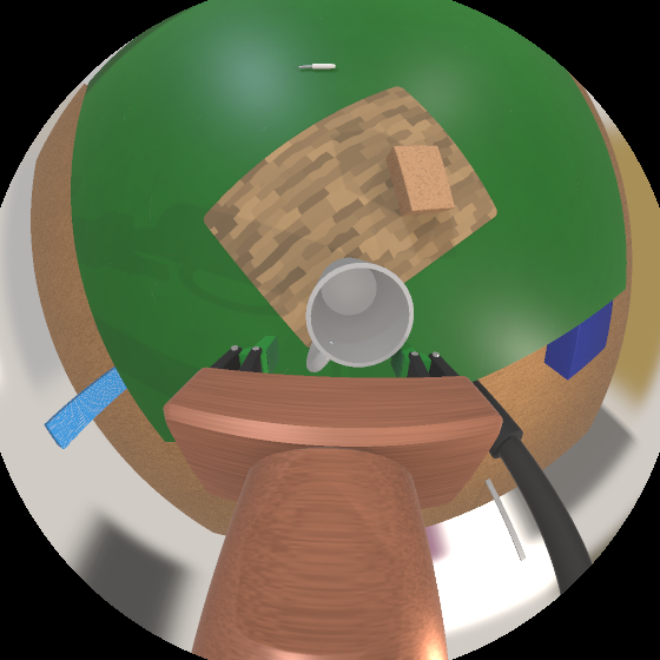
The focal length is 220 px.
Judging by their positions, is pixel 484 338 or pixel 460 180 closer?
pixel 460 180

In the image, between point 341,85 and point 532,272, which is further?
point 532,272

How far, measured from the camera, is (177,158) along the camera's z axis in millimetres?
176

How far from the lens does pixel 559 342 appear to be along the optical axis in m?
1.067

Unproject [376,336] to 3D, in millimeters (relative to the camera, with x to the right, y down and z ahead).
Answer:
(37, 5, 170)

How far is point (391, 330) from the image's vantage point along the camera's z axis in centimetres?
15.6

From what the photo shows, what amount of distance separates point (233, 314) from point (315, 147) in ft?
0.716

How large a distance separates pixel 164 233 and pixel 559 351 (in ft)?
7.504

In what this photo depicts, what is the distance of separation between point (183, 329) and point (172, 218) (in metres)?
0.153

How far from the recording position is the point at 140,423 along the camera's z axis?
165.2 cm

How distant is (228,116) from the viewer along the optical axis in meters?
0.159

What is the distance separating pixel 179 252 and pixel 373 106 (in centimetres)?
30.0

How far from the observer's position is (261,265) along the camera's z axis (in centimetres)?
23.0

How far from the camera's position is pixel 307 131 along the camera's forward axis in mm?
173

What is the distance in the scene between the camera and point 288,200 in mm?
204

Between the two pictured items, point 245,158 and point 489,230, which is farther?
point 489,230

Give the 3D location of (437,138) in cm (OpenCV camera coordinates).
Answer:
(12.9, -22.9, 16.7)
